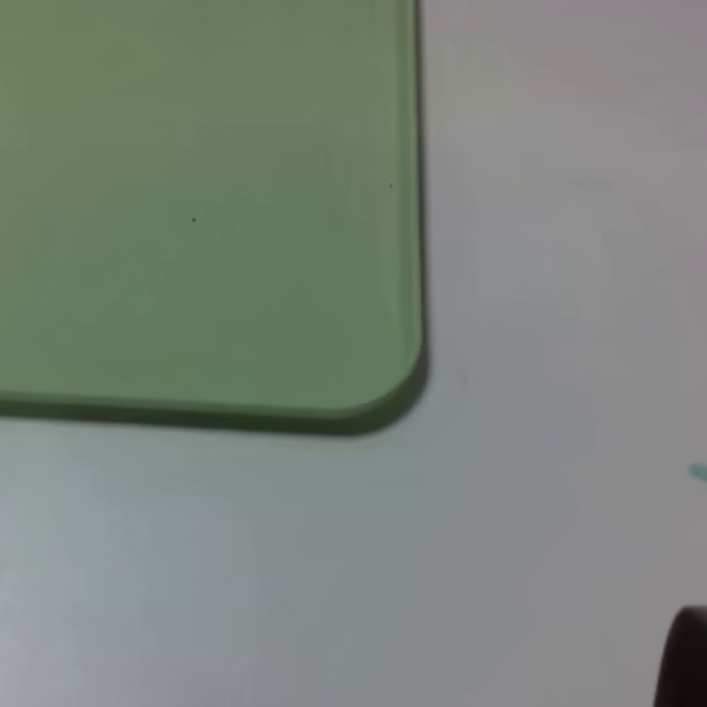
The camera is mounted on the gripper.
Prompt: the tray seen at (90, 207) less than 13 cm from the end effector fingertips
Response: Nope

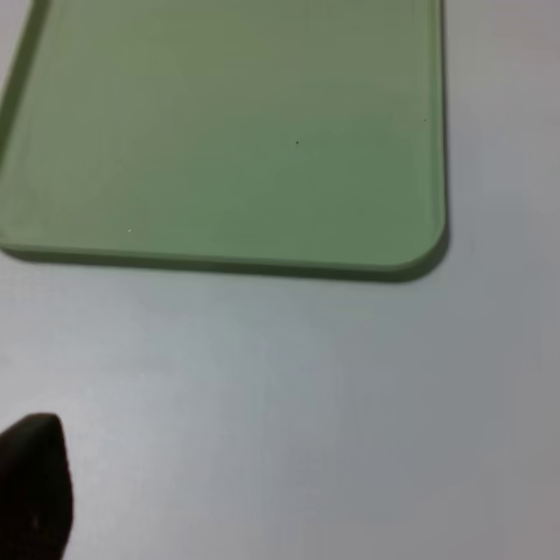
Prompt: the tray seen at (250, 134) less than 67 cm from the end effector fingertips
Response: Yep

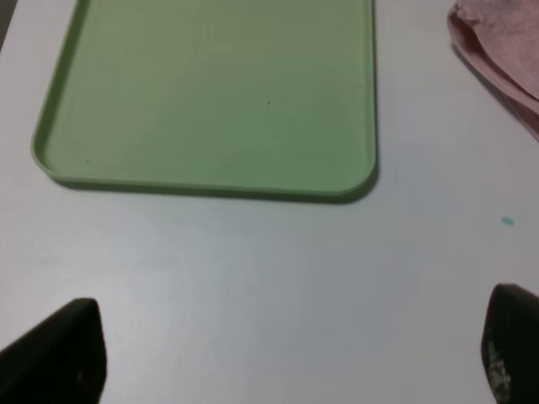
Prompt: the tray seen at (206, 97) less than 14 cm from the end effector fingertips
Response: Nope

